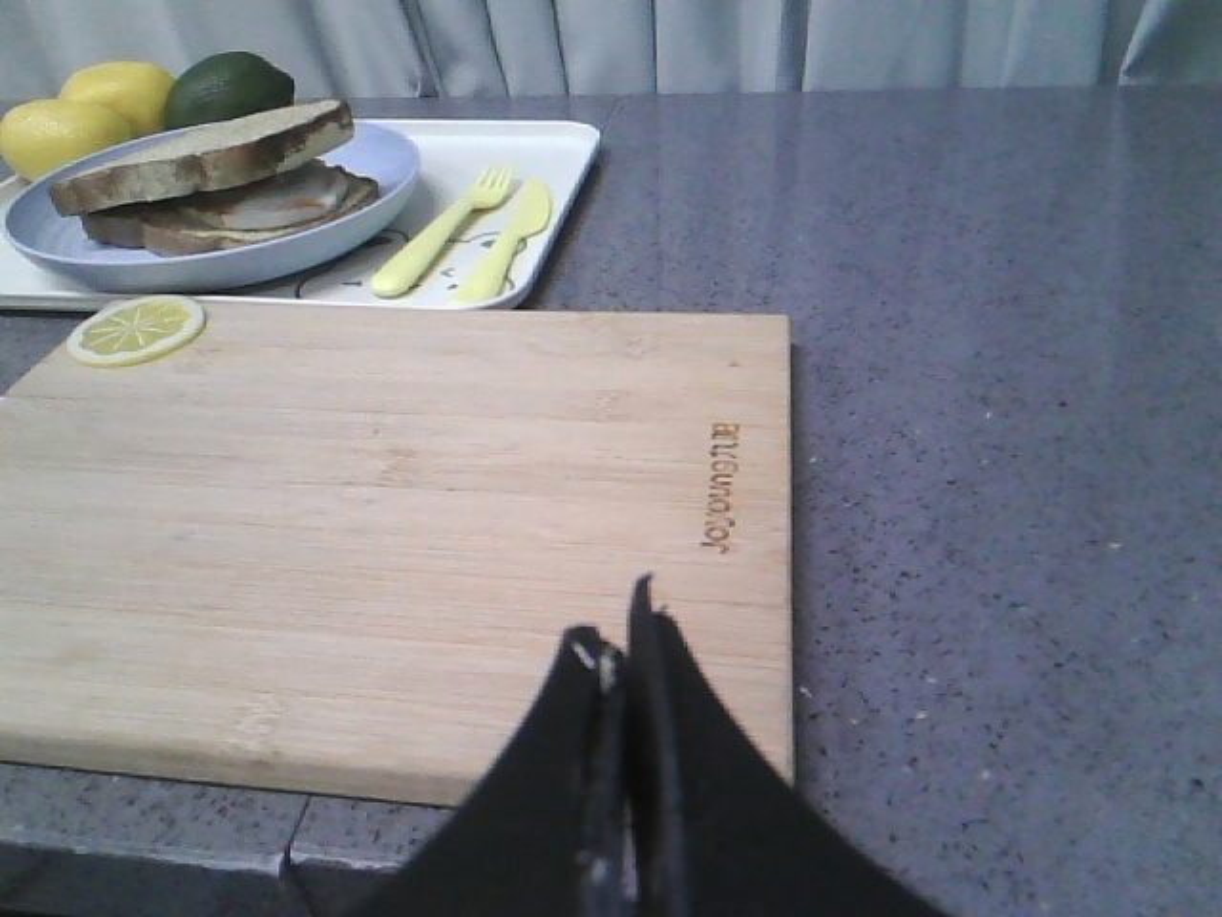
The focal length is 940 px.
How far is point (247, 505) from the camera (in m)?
0.333
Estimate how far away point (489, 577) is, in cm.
29.6
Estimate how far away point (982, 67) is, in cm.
70.2
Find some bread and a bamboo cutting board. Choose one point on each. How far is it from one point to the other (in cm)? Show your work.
Bread: at (226, 153), depth ≈ 46.2 cm
Bamboo cutting board: at (308, 543), depth ≈ 31.5 cm
Offset across the image ≈ 19.3 cm
Depth offset = 46.2 - 31.5 = 14.7 cm
Total distance = √(offset across the image² + depth offset²) = √(19.3² + 14.7²) = 24.3 cm
